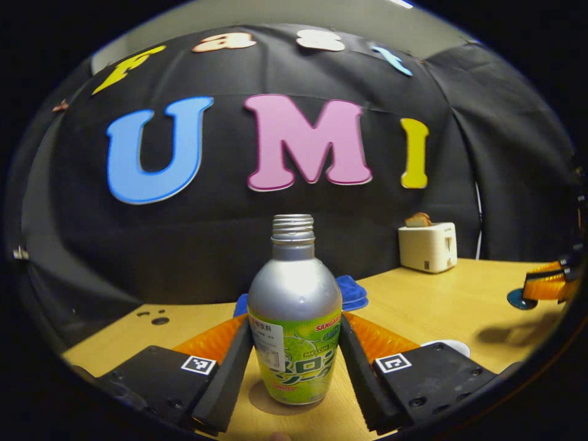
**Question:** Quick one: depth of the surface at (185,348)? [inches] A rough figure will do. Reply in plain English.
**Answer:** From the viewpoint of this photo, the surface at (185,348) is 3 inches away.

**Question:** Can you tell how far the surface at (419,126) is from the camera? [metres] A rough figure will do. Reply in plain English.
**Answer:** From the viewpoint of this photo, the surface at (419,126) is 0.57 metres away.

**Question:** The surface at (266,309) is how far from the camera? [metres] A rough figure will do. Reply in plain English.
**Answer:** In camera coordinates, the surface at (266,309) has a depth of 0.10 metres.

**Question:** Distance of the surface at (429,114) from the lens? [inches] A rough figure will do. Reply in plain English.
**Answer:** From where the picture was taken, the surface at (429,114) is about 21 inches away.

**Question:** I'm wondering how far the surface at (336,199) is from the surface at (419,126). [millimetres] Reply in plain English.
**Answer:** Taking depth into account, the surface at (419,126) and the surface at (336,199) are 521 millimetres apart.

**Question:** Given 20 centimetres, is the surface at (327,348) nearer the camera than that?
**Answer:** yep

